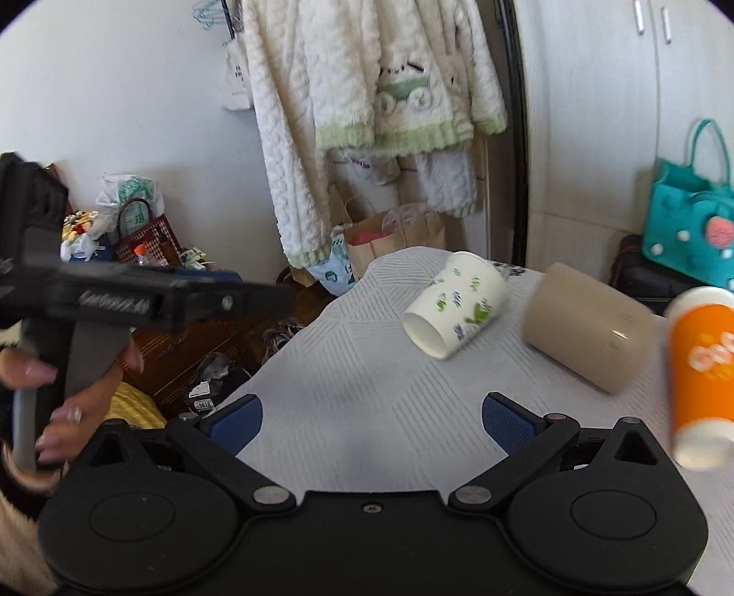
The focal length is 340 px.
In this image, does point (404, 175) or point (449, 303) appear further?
point (404, 175)

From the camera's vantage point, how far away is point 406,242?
1.020m

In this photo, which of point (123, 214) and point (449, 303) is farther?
point (123, 214)

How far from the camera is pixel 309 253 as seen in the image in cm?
93.2

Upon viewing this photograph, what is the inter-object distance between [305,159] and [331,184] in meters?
0.630

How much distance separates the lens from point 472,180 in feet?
3.132

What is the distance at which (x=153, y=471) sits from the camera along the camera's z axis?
0.055m

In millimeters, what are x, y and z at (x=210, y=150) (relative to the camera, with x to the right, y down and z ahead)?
(-612, -648, 1097)

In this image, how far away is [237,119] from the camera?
3.662ft

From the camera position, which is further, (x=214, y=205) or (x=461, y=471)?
(x=214, y=205)

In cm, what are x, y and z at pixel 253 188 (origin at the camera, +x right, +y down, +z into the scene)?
(-48.6, -54.5, 129.6)

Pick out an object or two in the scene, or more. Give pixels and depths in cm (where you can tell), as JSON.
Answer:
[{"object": "orange cup", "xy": [702, 372]}, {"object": "tan cup", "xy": [590, 328], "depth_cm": 21.5}]

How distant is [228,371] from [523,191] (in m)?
0.991

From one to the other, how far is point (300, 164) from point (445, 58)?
1.446 feet

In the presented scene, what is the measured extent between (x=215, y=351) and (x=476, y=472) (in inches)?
37.56

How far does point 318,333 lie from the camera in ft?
1.159

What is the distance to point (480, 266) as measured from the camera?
0.942ft

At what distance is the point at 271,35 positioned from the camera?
23.40 inches
